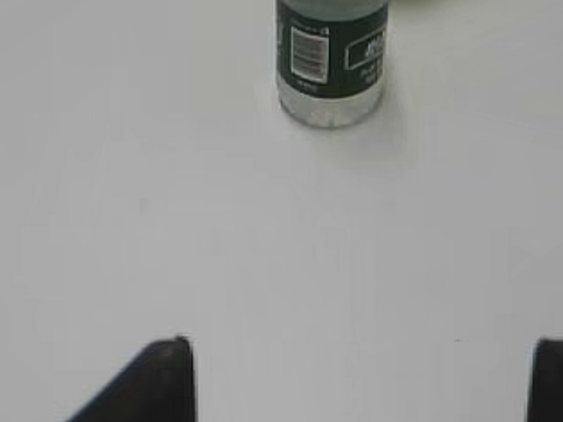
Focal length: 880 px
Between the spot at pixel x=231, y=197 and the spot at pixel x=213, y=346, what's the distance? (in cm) 8.4
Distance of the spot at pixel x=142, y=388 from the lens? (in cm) 10.3
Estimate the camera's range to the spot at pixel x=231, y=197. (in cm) 43.6
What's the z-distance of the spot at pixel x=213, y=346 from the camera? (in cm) 38.3
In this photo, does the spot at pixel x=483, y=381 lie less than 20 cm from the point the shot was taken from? no
